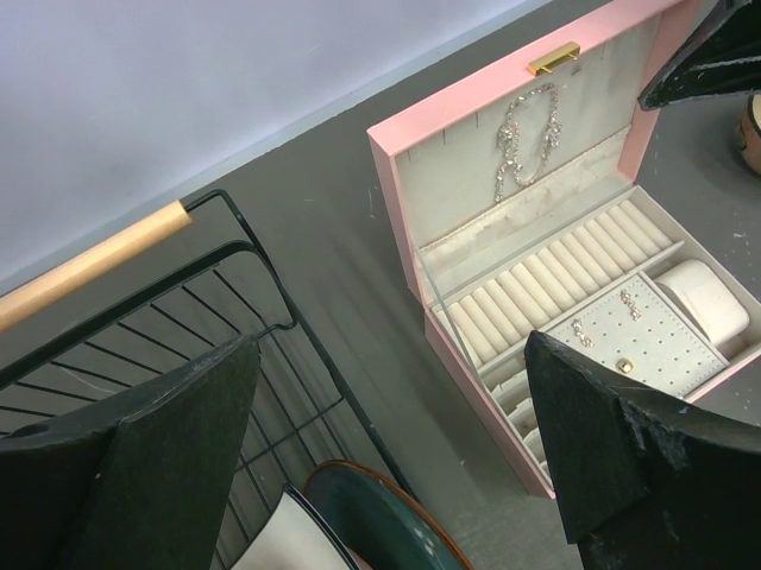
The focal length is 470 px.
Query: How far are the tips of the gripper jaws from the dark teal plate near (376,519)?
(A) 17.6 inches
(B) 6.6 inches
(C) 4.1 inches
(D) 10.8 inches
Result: (B) 6.6 inches
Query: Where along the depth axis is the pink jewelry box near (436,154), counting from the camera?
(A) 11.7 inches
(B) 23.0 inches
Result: (A) 11.7 inches
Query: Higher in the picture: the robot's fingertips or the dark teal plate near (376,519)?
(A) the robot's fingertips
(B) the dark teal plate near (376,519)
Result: (A) the robot's fingertips
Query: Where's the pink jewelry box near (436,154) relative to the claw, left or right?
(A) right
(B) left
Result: (A) right
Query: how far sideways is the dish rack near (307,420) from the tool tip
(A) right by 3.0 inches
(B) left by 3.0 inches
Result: (B) left by 3.0 inches
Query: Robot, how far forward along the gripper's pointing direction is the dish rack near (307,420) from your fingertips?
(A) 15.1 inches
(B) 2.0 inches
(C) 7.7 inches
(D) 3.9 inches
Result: (D) 3.9 inches
